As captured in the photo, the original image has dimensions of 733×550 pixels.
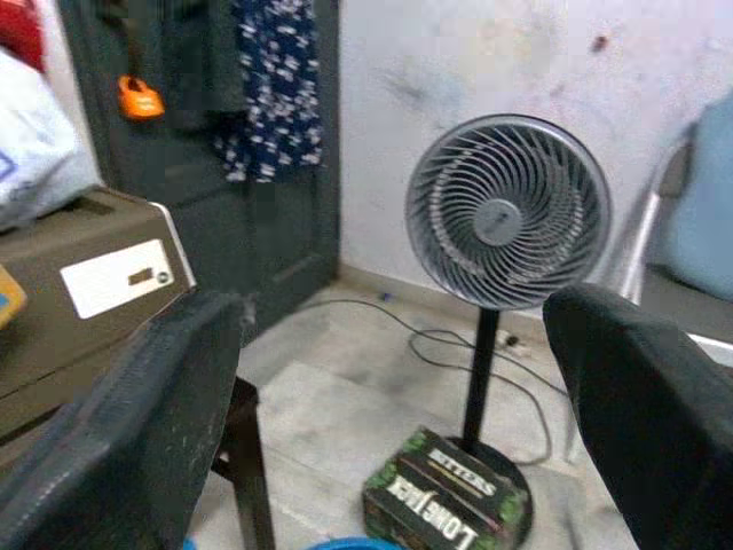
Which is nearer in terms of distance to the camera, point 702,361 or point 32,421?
point 702,361

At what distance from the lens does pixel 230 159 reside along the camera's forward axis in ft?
3.858

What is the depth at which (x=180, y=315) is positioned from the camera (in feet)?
0.248

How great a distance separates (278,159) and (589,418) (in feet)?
3.912

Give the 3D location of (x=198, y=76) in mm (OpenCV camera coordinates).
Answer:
(-369, -430, 1023)

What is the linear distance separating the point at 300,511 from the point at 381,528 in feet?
0.654

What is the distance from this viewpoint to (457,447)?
94.4 cm

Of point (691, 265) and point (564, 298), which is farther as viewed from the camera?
point (691, 265)

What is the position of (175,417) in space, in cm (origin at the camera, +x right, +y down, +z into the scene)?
(-2.7, 2.0, 6.5)

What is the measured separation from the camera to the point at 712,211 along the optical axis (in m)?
0.996

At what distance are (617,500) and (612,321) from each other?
30 mm

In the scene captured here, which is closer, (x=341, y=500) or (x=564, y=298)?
(x=564, y=298)

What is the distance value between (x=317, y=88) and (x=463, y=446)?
100.1 cm

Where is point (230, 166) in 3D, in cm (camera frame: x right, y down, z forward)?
(-34.5, -26.7, 118.7)

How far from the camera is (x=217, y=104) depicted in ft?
3.385

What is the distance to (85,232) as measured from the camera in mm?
438

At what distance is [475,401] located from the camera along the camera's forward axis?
2.950 feet

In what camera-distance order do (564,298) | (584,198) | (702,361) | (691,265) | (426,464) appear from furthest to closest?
(691,265)
(426,464)
(584,198)
(564,298)
(702,361)

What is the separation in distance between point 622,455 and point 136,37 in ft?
3.551

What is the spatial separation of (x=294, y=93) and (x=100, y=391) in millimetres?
1304

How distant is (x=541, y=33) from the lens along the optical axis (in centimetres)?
122.2

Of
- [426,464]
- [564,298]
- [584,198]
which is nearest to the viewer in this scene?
[564,298]

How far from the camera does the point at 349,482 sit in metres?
1.034
